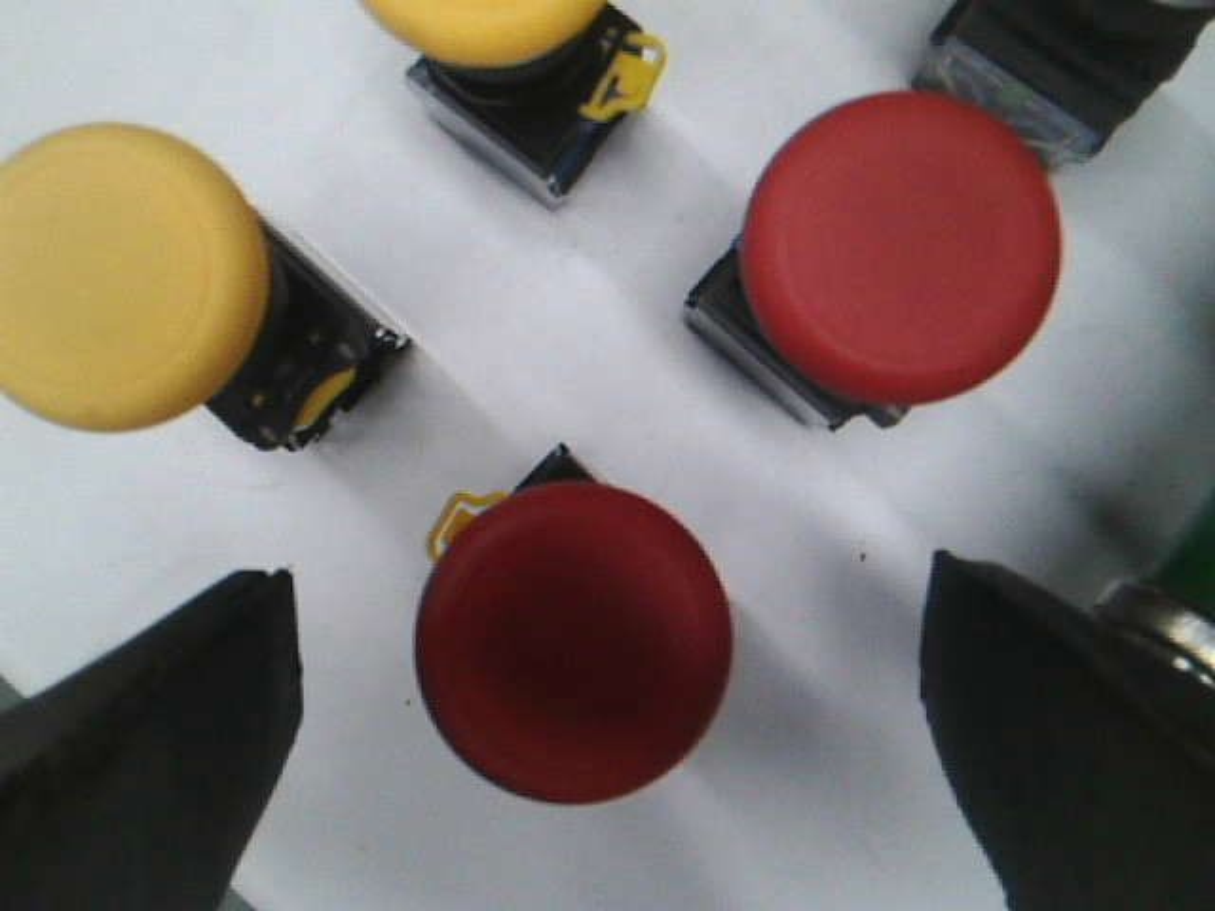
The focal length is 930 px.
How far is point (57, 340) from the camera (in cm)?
11.2
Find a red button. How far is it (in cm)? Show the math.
Position in the image: (900, 236)
Endpoints: (743, 247), (1060, 247)
Span in the image = 1060 - 743 = 317 px
Actual span ~ 3.8 cm
Distance = focal length * actual span / span in the image = 930 * 3.8 / 317 = 11.1 cm
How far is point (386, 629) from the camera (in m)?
0.185
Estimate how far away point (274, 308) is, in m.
0.136
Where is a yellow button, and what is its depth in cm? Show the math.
Position in the image: (133, 245)
Endpoints: (134, 126), (134, 427)
Span in the image = 427 - 126 = 301 px
Actual span ~ 3.7 cm
Distance = focal length * actual span / span in the image = 930 * 3.7 / 301 = 11.4 cm
